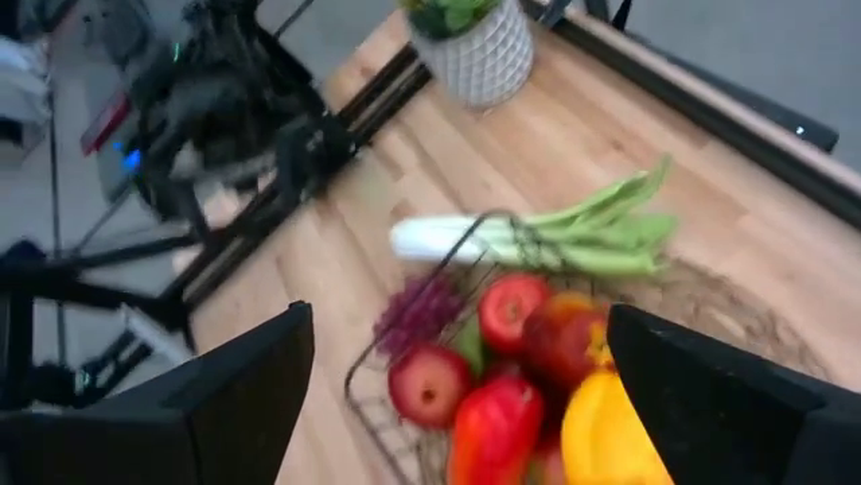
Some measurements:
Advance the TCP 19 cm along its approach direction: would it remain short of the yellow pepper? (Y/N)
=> N
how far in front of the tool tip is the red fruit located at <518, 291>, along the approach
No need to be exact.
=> 27 cm
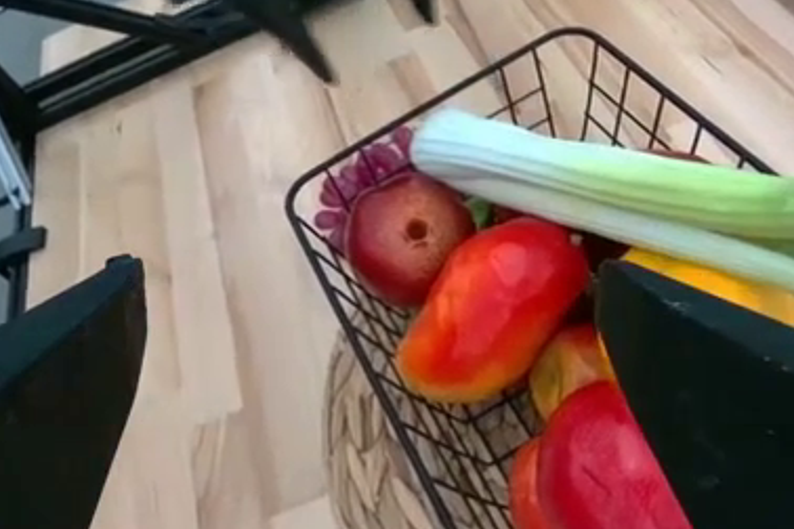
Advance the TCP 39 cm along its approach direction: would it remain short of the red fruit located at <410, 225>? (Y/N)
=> N
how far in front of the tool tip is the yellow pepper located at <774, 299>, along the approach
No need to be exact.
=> 13 cm
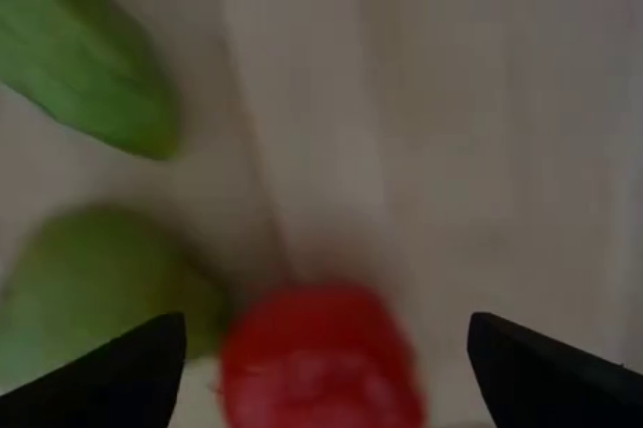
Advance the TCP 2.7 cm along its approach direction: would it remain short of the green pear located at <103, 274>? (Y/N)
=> Y
